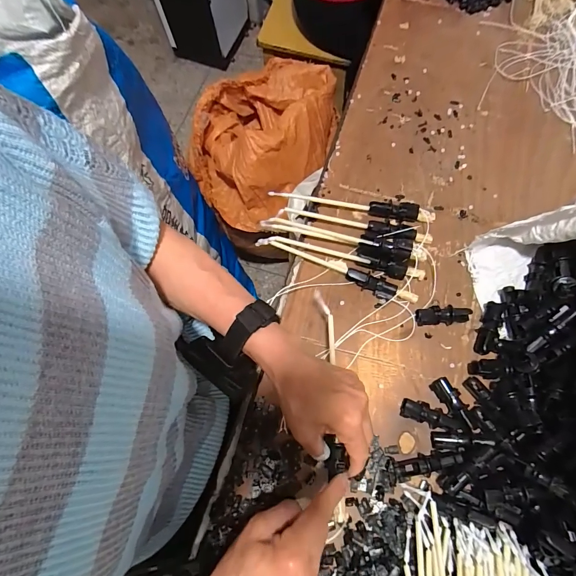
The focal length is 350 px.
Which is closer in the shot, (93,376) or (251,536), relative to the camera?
(93,376)

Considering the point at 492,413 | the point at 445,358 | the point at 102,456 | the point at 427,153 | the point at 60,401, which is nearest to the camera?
the point at 60,401

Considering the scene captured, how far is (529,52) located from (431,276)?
17.14 inches

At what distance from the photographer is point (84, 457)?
0.190 meters

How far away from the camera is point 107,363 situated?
20.2 cm

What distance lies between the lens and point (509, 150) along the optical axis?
0.515m

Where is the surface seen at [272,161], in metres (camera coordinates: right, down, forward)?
(-0.028, -0.253, 0.738)

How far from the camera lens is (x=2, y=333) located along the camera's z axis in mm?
162

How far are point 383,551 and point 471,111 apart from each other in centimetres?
61.9

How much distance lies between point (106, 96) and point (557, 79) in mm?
662

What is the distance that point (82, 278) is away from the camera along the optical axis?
216 mm

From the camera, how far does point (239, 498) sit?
1.190 feet

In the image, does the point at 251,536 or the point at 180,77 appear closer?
the point at 251,536

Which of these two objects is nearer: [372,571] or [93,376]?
[93,376]

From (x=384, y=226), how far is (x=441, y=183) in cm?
12.5

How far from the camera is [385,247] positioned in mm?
432

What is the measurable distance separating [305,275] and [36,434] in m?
0.341

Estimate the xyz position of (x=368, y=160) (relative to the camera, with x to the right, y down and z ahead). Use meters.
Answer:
(0.121, -0.184, 0.522)

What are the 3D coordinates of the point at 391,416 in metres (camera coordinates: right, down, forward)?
(0.126, 0.156, 0.394)

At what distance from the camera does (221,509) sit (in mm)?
356

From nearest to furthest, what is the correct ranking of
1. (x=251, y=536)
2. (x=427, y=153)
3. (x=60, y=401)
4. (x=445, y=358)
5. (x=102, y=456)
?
(x=60, y=401) → (x=102, y=456) → (x=251, y=536) → (x=445, y=358) → (x=427, y=153)

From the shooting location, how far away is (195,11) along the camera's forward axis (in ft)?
4.404

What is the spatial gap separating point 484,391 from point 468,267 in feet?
0.542
